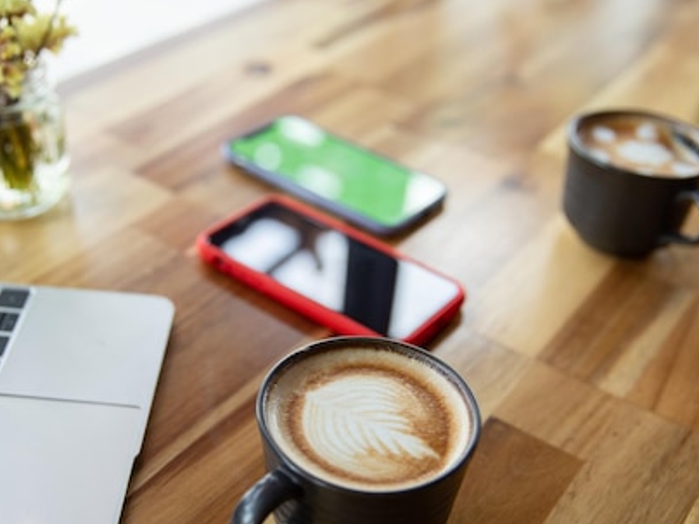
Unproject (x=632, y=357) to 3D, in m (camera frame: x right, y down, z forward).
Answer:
(0.22, 0.07, 0.72)

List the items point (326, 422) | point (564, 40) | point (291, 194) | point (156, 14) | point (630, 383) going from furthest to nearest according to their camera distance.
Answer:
point (156, 14)
point (564, 40)
point (291, 194)
point (630, 383)
point (326, 422)

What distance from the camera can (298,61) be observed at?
43.4 inches

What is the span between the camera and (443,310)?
715mm

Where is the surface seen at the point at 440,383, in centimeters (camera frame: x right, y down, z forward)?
(5, 7, 55)

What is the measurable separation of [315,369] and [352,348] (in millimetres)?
28

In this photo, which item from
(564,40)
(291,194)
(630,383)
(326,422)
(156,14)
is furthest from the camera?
(156,14)

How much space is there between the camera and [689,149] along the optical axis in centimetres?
83

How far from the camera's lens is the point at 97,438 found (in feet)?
1.93

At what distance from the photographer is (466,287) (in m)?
0.77

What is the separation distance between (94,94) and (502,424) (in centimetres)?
61

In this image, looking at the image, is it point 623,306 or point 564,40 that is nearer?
point 623,306

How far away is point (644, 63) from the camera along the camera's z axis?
3.86 ft

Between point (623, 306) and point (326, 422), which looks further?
point (623, 306)

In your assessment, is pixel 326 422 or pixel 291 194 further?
pixel 291 194

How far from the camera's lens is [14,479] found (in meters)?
0.55

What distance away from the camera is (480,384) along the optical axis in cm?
68

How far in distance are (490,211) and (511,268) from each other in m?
0.09

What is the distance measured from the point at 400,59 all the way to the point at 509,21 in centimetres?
21

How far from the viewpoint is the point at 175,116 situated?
3.20 ft

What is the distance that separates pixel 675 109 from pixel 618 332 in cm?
44

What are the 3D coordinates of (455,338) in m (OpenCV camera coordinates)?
(0.08, 0.06, 0.72)

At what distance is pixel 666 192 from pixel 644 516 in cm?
29
